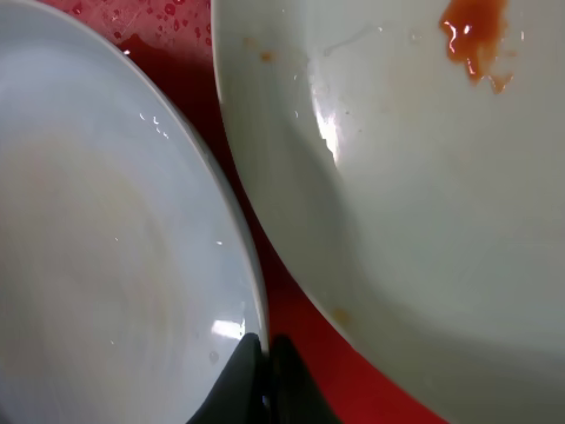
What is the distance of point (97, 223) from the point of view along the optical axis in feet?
0.40

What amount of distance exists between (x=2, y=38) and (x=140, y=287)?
0.09 meters

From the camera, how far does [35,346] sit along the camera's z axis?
143mm

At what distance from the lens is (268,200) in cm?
10.4

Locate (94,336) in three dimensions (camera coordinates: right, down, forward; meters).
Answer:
(-0.067, 0.044, 0.132)

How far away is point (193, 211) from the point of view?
4.33 inches

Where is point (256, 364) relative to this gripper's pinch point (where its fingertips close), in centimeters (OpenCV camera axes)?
(-0.1, -0.4, -1.9)

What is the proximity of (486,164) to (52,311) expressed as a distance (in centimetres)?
15.0

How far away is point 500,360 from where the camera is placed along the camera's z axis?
0.337ft

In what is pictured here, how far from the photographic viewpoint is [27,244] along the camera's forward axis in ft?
0.45

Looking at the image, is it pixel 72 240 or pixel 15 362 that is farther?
pixel 15 362

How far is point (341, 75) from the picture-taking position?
98 millimetres

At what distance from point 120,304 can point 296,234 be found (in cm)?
6.7

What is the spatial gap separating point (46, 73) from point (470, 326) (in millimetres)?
144

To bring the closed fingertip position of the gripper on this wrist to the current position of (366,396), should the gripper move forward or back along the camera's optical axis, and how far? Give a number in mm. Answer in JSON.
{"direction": "forward", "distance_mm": 23}

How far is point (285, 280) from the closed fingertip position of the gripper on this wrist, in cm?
2.9

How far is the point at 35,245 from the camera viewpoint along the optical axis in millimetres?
135

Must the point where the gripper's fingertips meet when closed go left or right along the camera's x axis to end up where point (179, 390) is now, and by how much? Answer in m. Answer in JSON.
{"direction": "left", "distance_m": 0.030}

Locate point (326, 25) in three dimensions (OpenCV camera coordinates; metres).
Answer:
(0.011, -0.049, 0.099)

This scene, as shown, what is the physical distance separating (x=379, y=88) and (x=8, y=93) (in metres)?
0.12

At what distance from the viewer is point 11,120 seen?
0.414 ft

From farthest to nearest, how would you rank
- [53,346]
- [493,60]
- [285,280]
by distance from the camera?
[53,346]
[285,280]
[493,60]

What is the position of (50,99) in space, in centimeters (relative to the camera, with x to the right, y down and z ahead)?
(-7.4, -3.6, 11.7)

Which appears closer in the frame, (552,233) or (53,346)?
(552,233)

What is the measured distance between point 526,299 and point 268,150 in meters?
0.08

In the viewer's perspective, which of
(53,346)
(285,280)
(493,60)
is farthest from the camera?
(53,346)
